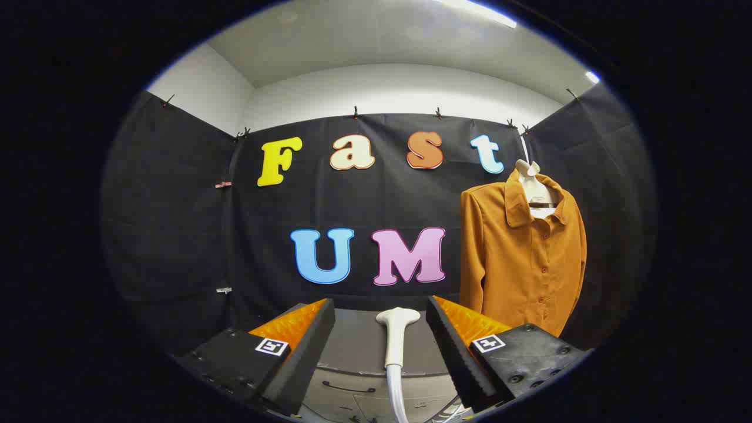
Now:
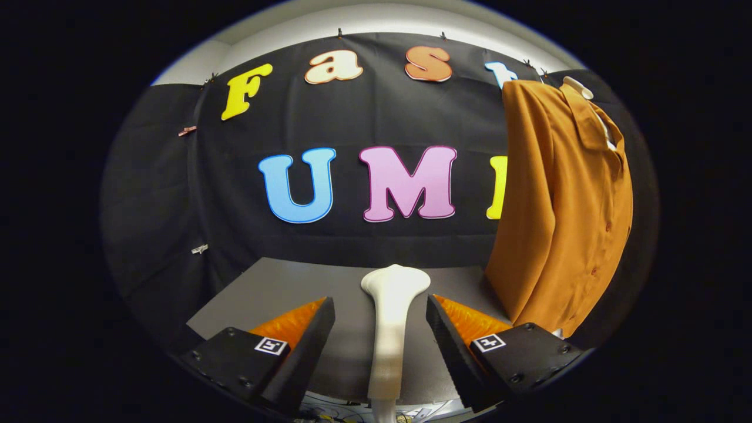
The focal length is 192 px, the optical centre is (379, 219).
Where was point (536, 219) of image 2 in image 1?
[470, 280]
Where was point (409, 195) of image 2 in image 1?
[409, 265]
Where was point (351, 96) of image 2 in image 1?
[366, 184]
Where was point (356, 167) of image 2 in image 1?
[369, 245]
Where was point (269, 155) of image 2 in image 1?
[300, 228]
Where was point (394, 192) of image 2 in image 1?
[397, 264]
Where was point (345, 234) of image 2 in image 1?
[359, 294]
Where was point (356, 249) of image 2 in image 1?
[366, 306]
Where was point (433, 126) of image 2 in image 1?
[427, 209]
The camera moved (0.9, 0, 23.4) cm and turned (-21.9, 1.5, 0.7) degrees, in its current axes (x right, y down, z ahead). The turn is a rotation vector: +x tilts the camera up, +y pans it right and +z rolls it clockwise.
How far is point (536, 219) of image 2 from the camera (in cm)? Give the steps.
Match in image 1: (470, 280)
Lens distortion: too large to triangulate
Estimated depth ≈ 16.7 cm
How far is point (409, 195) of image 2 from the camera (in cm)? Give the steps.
Match in image 1: (409, 265)
Lens distortion: too large to triangulate
Estimated depth ≈ 70.0 cm
